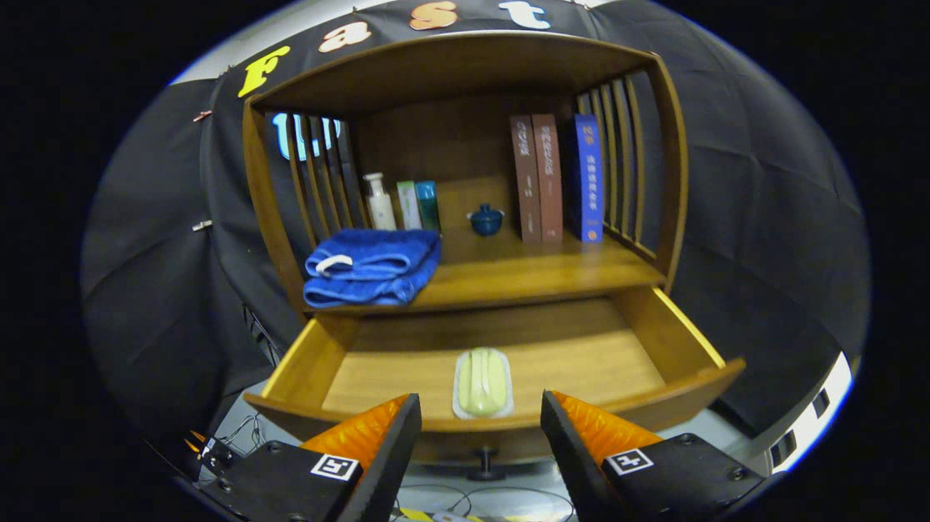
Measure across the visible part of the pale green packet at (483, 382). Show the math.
Actual size ≈ 7.4 cm
Endpoints: (453, 383), (512, 382)
Size in the image = sqrt((512 - 453)^2 + (383 - 382)^2) = 59 px
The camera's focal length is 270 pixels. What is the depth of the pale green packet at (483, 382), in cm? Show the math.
Distance = focal length * actual size / size in the image = 270 * 7.4 / 59 = 33.9 cm
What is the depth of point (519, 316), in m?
0.48
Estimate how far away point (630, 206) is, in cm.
40.2
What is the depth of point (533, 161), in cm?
40.7
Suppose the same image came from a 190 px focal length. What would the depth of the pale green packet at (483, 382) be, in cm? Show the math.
Distance = focal length * actual size / size in the image = 190 * 7.4 / 59 = 23.8 cm
